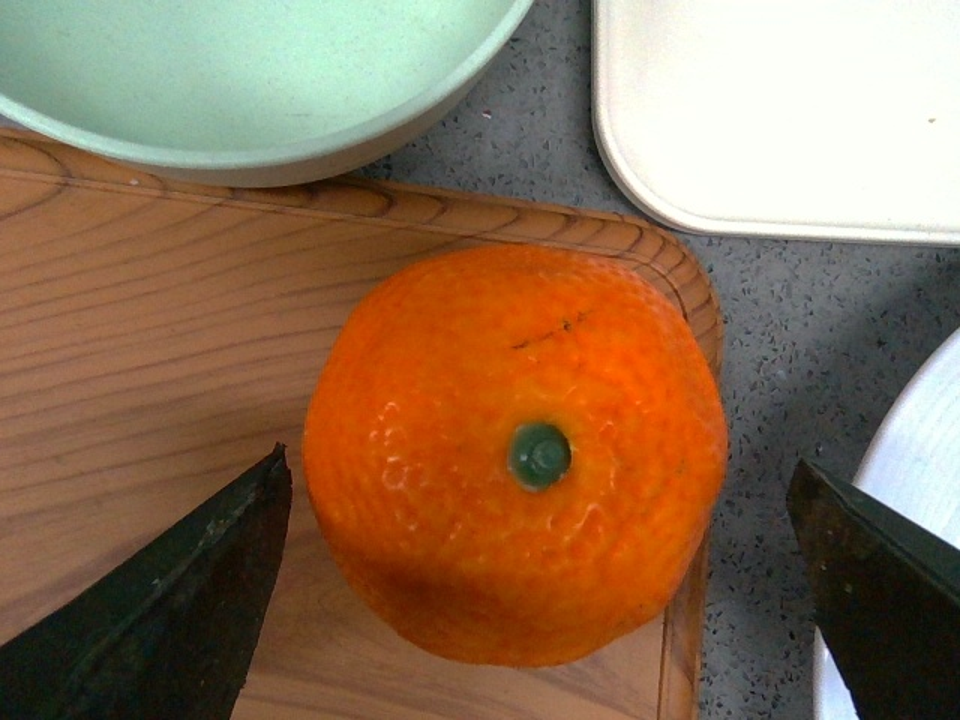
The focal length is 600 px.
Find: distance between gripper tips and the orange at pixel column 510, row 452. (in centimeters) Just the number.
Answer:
2.5
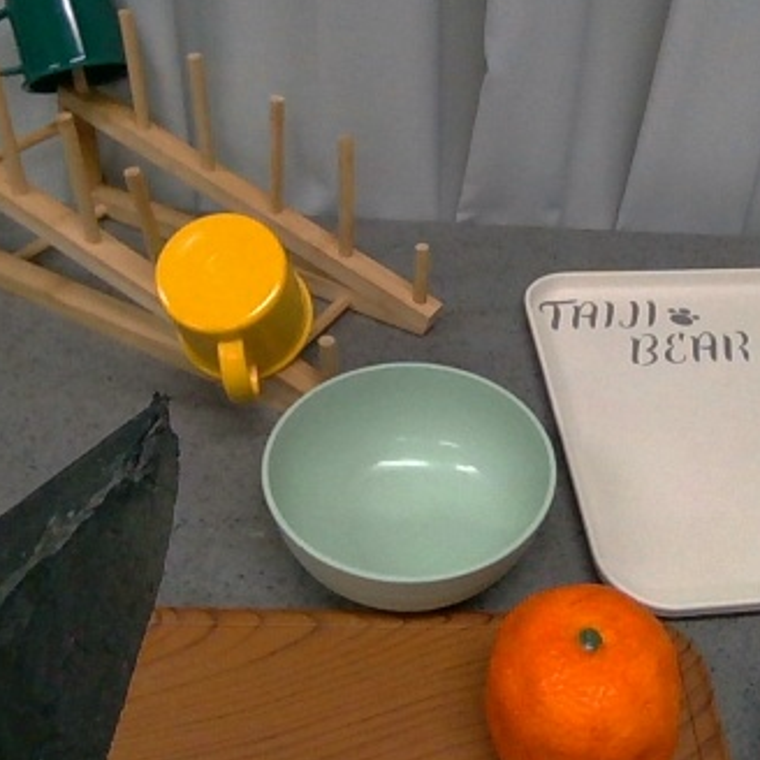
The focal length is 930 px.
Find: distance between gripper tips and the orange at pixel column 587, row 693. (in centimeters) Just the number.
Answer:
24.9
